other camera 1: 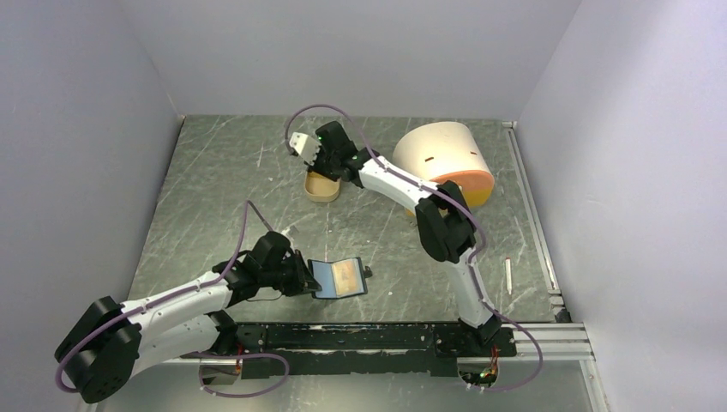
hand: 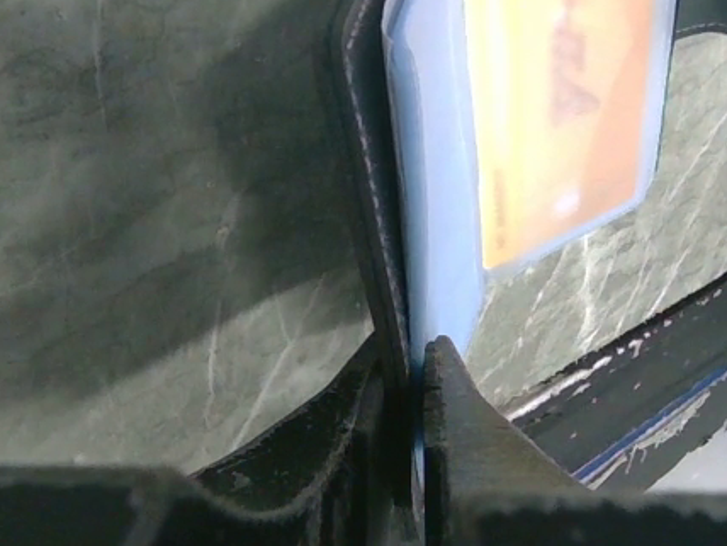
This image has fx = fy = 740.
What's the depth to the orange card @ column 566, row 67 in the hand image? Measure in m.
about 0.171 meters

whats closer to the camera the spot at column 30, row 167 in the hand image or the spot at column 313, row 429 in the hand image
the spot at column 313, row 429 in the hand image

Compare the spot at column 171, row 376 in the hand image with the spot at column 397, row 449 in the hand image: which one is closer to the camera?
the spot at column 397, row 449 in the hand image

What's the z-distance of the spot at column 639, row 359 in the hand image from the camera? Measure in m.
about 0.296 meters

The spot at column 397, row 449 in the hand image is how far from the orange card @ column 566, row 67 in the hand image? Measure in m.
about 0.101 meters

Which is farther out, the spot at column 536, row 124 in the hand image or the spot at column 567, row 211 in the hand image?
the spot at column 567, row 211 in the hand image

